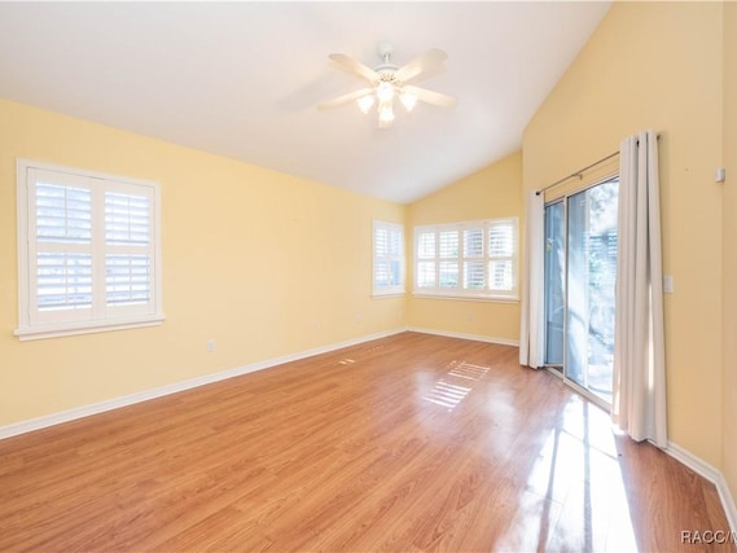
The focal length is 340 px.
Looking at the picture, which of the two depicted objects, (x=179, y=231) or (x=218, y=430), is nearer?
(x=218, y=430)

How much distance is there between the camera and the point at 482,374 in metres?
4.14

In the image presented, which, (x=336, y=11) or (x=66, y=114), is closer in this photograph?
(x=336, y=11)

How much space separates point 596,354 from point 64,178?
16.5 feet

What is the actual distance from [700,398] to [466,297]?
3.92 m

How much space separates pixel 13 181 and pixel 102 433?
2060mm

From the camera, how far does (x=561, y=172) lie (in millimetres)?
3778

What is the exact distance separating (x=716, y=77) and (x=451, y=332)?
4.81m

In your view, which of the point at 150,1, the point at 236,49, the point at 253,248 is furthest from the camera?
the point at 253,248

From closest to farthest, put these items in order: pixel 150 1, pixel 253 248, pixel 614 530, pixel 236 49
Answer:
pixel 614 530 → pixel 150 1 → pixel 236 49 → pixel 253 248

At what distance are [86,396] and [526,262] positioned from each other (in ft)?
16.2

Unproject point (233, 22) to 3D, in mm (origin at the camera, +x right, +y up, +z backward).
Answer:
(-905, 1699, -2271)

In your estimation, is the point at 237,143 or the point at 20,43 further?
the point at 237,143

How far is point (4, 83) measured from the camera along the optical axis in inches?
94.3

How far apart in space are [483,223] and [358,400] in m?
3.94

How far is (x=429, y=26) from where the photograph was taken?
2.57 metres

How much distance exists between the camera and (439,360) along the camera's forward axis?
15.5 ft

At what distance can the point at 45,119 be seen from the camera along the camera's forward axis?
2.71m

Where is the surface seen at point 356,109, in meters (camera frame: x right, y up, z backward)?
(-0.12, 1.70, -3.47)

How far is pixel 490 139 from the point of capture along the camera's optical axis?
15.6 feet

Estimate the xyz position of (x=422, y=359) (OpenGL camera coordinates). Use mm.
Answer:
(759, -1169, -4823)

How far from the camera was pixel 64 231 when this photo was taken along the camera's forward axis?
2.79 metres

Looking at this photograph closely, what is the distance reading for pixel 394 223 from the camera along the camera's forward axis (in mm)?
6663
